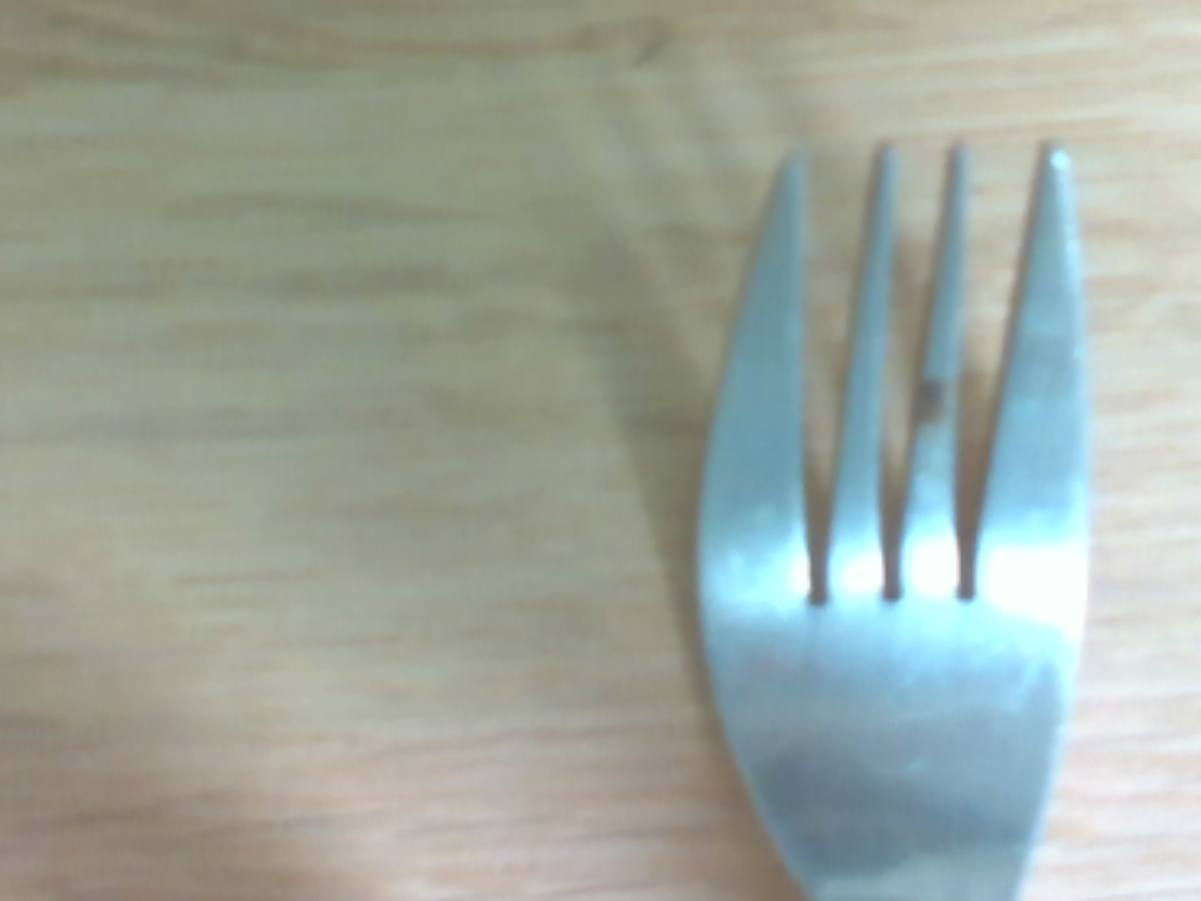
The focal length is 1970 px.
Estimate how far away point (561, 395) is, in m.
0.148
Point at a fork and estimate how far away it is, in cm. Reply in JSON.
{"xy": [893, 674], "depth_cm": 14.1}
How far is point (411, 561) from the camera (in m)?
0.148
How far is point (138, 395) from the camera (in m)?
0.149
